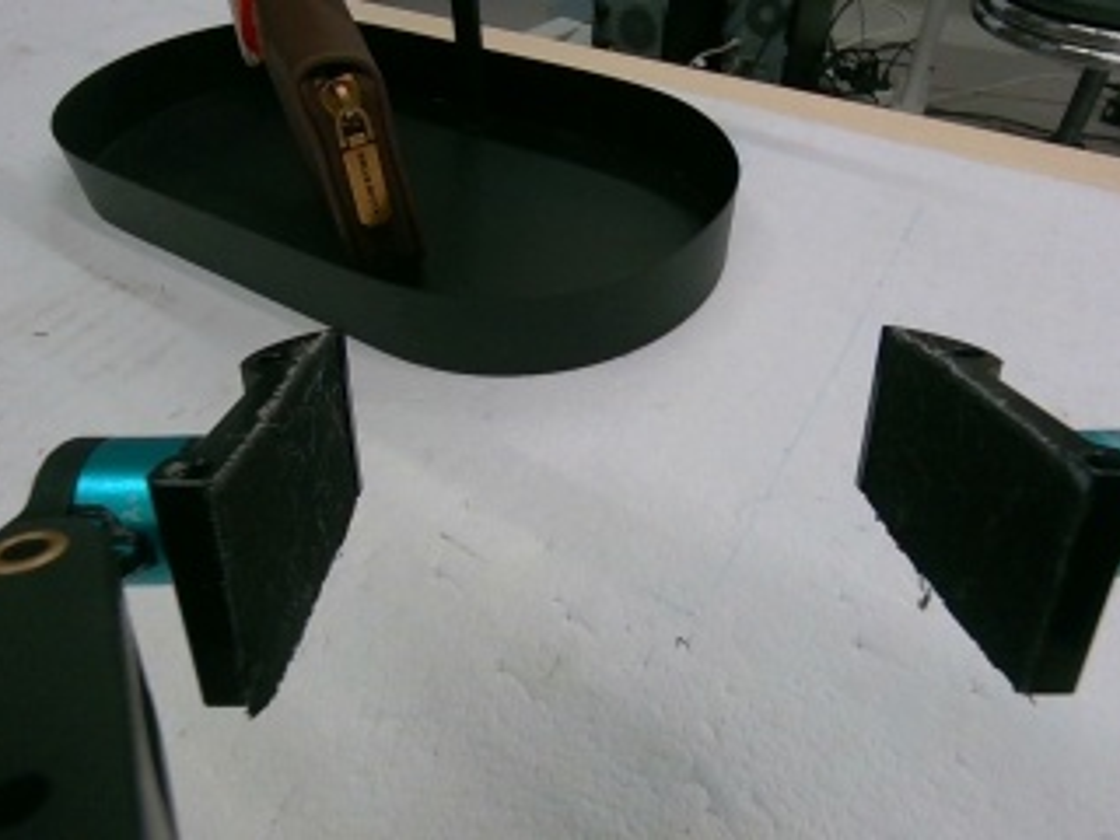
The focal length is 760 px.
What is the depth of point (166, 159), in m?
0.340
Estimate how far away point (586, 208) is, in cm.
29.6
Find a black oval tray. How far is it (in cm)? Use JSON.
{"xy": [572, 169], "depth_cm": 31.6}
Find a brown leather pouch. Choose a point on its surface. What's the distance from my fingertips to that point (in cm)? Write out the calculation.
Where the fingertips would meet: pixel (608, 463), depth: about 11.2 cm
Brown leather pouch: pixel (316, 50), depth: about 20.8 cm
Ahead = object depth - fingertip depth = 20.8 - 11.2 = 9.6 cm
Right of the fingertips: about -7.3 cm
Down from the fingertips: about -10.8 cm
Total distance = sqrt(ahead^2 + right^2 + down^2) = sqrt(9.6^2 + (-7.3)^2 + (-10.8)^2) = 16.2 cm
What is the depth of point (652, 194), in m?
0.299
